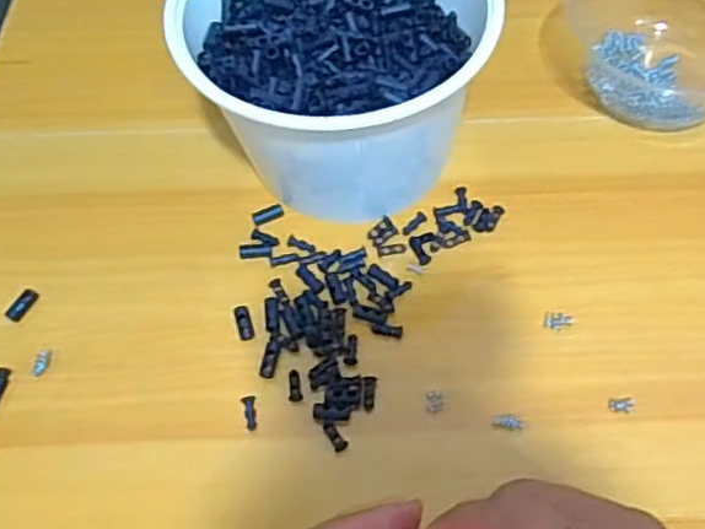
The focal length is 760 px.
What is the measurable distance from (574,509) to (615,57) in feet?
1.109

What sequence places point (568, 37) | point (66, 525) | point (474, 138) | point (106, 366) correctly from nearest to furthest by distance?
1. point (66, 525)
2. point (106, 366)
3. point (474, 138)
4. point (568, 37)

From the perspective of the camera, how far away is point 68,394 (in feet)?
1.325

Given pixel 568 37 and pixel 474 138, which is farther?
pixel 568 37

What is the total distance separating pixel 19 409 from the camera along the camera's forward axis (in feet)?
1.319

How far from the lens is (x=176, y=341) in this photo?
1.348 ft

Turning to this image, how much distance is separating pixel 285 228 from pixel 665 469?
240 millimetres

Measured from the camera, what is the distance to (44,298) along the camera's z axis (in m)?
0.431

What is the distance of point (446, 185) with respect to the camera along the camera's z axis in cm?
45.1

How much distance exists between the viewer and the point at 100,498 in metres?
0.370

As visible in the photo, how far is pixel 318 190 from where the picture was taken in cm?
43.1

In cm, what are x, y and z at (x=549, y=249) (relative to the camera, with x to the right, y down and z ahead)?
(11.2, -0.8, 42.3)

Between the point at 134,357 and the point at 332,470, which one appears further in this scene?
the point at 134,357

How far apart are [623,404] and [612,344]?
0.034 meters

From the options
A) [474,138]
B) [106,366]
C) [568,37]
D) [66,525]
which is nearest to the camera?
[66,525]

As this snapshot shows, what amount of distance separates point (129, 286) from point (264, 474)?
0.134 m

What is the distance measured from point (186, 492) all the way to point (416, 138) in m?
0.211

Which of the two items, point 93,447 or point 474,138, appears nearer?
point 93,447

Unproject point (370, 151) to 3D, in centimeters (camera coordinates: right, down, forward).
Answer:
(1.0, -5.9, 39.4)

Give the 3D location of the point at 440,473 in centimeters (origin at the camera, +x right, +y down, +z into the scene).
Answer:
(4.3, 10.1, 36.8)

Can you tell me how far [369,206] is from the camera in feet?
1.435

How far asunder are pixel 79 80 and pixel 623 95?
35.6 cm

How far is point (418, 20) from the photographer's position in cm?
43.3
